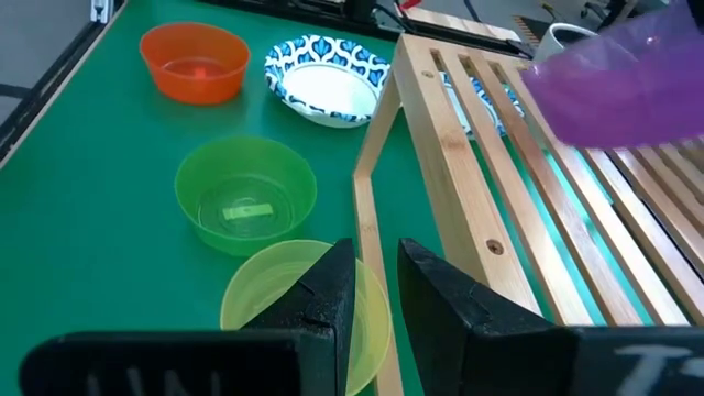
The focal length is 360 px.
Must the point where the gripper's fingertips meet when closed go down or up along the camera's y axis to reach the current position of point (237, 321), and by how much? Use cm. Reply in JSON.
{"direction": "down", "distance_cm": 7.3}

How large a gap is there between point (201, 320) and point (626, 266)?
27.7 cm

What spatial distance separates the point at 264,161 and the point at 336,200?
0.08 metres

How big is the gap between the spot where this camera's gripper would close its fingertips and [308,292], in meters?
0.04

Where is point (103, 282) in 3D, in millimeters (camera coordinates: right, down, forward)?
(-189, 65, 274)

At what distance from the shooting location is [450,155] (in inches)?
7.84

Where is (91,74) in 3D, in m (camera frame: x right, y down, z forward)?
(-0.297, -0.143, 0.410)

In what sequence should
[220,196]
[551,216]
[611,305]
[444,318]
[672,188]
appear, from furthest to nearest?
[220,196], [672,188], [551,216], [611,305], [444,318]

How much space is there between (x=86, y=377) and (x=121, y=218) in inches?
12.74

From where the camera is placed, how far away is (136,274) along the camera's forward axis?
0.930 ft

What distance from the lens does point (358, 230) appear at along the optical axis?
360 mm

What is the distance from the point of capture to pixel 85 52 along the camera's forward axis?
0.43 m

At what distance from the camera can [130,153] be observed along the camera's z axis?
354mm

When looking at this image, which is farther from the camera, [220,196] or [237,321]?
[220,196]

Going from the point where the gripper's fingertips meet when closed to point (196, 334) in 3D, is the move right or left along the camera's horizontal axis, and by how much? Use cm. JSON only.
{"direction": "left", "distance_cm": 2.6}

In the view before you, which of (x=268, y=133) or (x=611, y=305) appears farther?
(x=268, y=133)

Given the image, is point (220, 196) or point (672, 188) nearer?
point (672, 188)

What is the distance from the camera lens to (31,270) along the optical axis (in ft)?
0.87

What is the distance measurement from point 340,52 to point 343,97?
0.249 feet

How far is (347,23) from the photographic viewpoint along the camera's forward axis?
61.5 centimetres

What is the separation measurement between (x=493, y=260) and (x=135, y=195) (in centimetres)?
31.1

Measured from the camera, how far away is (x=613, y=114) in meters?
0.21

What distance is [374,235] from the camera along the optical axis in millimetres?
357

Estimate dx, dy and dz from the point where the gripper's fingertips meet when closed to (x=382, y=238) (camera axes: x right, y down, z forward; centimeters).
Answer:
(2.4, 2.3, 25.7)

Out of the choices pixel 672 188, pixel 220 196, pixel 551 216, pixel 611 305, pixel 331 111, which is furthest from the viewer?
pixel 331 111

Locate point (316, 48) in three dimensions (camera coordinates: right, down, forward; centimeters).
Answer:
(-4.5, -21.0, 50.4)

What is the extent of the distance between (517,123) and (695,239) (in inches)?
4.88
